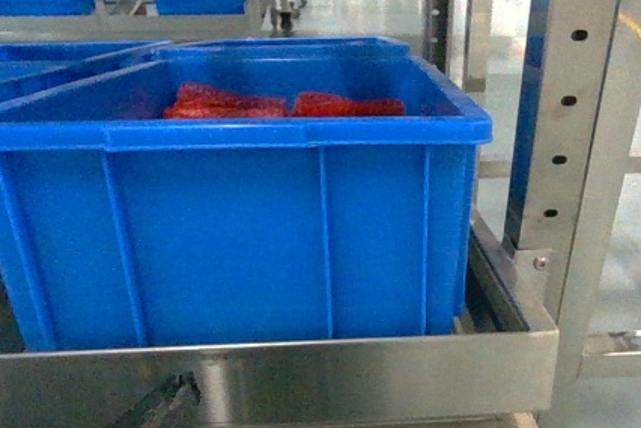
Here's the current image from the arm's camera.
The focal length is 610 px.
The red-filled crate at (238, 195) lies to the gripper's left.
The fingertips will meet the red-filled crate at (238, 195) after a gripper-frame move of 10.5 cm left, 9.0 cm down and 27.3 cm forward.
